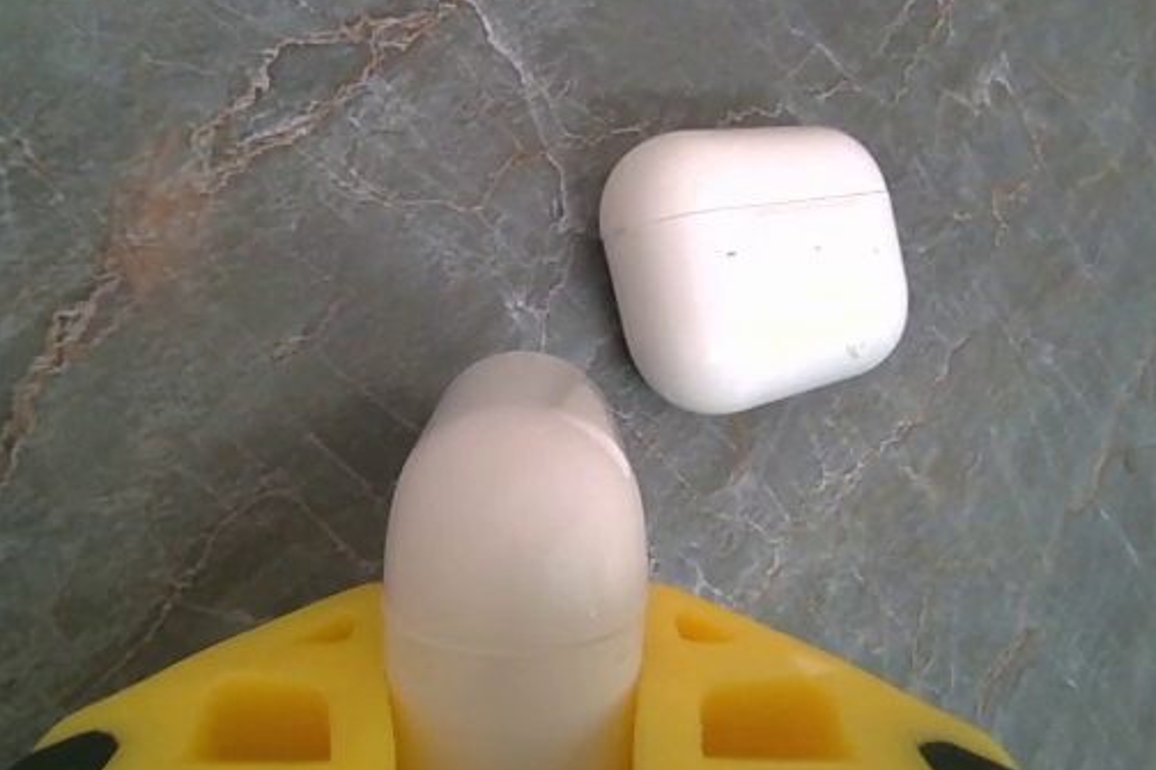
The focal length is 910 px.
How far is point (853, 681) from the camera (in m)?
0.069
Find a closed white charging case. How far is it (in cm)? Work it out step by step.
Position in the image: (513, 520)
Edge pixels: (384, 602), (644, 602)
Size in the image = 644 - 384 = 260 px
Physical size: about 1.9 cm
Depth = focal length * physical size / size in the image = 910 * 1.9 / 260 = 6.7 cm
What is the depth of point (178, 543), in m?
0.104
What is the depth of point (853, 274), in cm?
14.9
